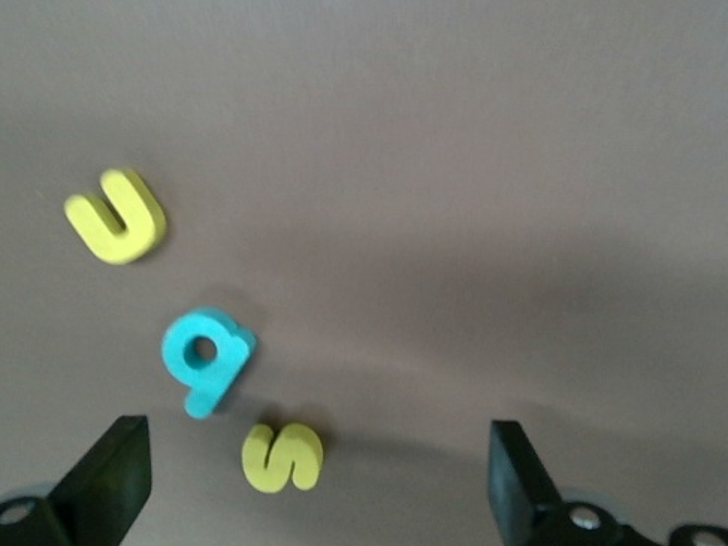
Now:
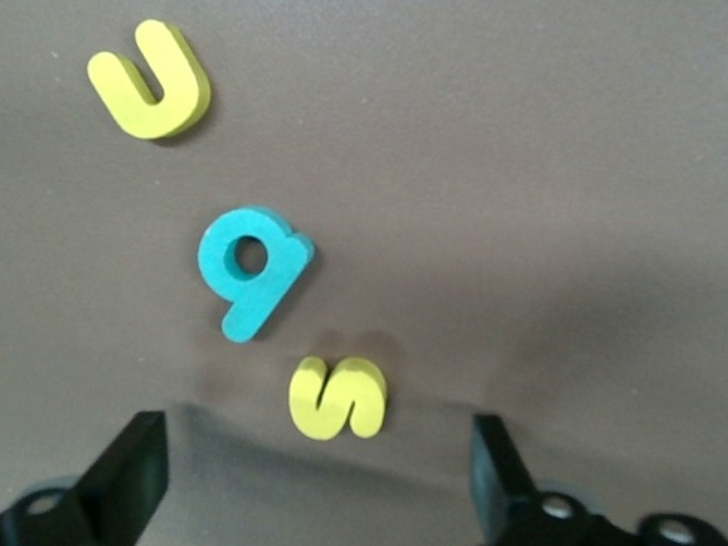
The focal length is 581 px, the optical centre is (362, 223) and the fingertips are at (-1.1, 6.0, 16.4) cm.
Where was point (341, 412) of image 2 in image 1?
[284, 470]
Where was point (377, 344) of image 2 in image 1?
[314, 412]
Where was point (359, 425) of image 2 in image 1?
[300, 480]
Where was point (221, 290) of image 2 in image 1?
[182, 378]
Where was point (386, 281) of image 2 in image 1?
[316, 363]
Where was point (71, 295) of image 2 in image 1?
[61, 383]
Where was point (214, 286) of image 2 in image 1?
[176, 375]
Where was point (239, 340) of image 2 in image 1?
[199, 416]
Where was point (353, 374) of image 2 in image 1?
[291, 441]
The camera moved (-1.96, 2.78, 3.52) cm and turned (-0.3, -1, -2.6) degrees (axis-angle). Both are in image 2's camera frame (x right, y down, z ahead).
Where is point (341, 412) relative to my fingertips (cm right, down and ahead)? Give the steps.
Match in image 1: (284, 470)
Lens distortion: small
With the camera's turn undone = (284, 470) rotated by (0.3, 1, 2.6) degrees = (283, 462)
Parallax in x = 283 - 341 = -58 px
Pixels from centre = 283 - 362 = -79 px
Depth = (focal length * move right - pixels from centre * move ahead) / parallax = (581 * (-1.96) - (-79) * 3.52) / (-58) = (-1138.76 - (-278.08)) / (-58) = -860.68 / (-58) = 14.8 cm
Right of the camera = (x - centre x) * depth / focal length = (341 - 362) * 14.8 / 581 = -0.5 cm
Down from the camera = (y - centre y) * depth / focal length = (412 - 223) * 14.8 / 581 = 4.8 cm
From the fingertips = (right, down, depth) - fingertips = (-0.5, 4.8, 14.8) - (-1.1, 6.0, 16.4) = (0.6, -1.2, -1.6) cm
Between the fingers? maybe
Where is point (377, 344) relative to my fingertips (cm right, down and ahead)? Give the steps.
Match in image 1: (314, 412)
Lens distortion: small
With the camera's turn undone = (314, 412) rotated by (0.3, 1, 2.6) degrees = (316, 406)
Parallax in y = 406 - 344 = 62 px
Pixels from centre = 406 - 223 = 183 px
Depth = (focal length * move down - pixels from centre * move ahead) / parallax = (581 * 2.78 - 183 * 3.52) / 62 = (1615.18 - 644.16) / 62 = 971.02 / 62 = 15.7 cm
Right of the camera = (x - centre x) * depth / focal length = (377 - 362) * 15.7 / 581 = 0.4 cm
Down from the camera = (y - centre y) * depth / focal length = (344 - 223) * 15.7 / 581 = 3.3 cm
From the fingertips = (right, down, depth) - fingertips = (0.4, 3.3, 15.7) - (-1.1, 6.0, 16.4) = (1.5, -2.7, -0.7) cm
Between the fingers? no
